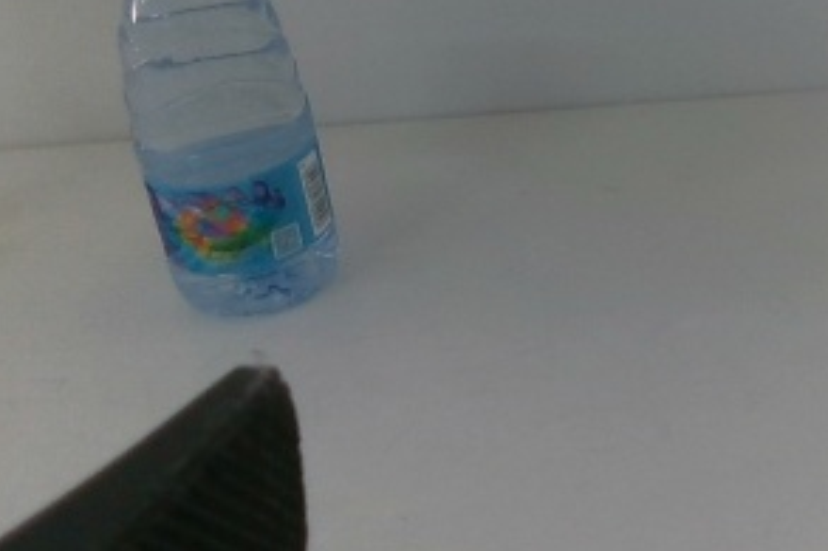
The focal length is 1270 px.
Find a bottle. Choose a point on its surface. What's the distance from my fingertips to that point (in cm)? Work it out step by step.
Where the fingertips would meet: pixel (681, 472), depth ≈ 11.9 cm
Bottle: pixel (216, 97), depth ≈ 47.5 cm
Ahead = object depth - fingertip depth = 47.5 - 11.9 = 35.6 cm
Right of the fingertips ≈ -15.1 cm
Down from the fingertips ≈ -4.3 cm
Total distance = √(ahead² + right² + down²) = √(35.6² + (-15.1)² + (-4.3)²) = 38.9 cm
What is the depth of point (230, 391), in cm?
10.9
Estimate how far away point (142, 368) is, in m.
0.482
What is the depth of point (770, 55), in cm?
64.8
